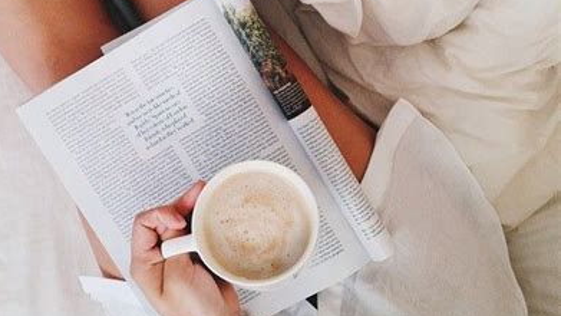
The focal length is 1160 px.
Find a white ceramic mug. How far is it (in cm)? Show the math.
Location: (203, 211)
Endpoints: (165, 257), (312, 193)
Size in the image = sqrt((312 - 165)^2 + (257 - 193)^2) = 160 px
Real size: about 11.3 cm
Depth = focal length * real size / size in the image = 1160 * 11.3 / 160 = 81.9 cm
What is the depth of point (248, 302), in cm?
92.6
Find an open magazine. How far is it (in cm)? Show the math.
Location: (197, 134)
Endpoints: (71, 76), (386, 231)
Size in the image = sqrt((386 - 71)^2 + (231 - 76)^2) = 351 px
Real size: about 28.2 cm
Depth = focal length * real size / size in the image = 1160 * 28.2 / 351 = 93.2 cm
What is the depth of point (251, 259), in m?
0.83
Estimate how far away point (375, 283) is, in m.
0.91
